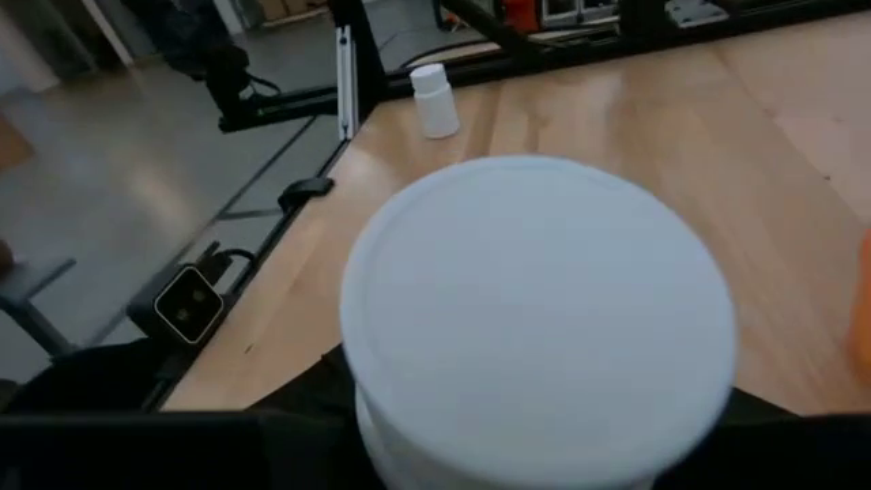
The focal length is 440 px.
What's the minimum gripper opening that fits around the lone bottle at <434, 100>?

3.9 centimetres wide.

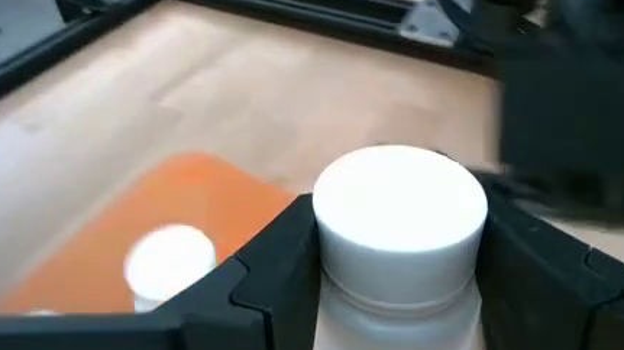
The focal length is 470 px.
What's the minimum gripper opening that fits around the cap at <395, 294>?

3.0 centimetres wide.

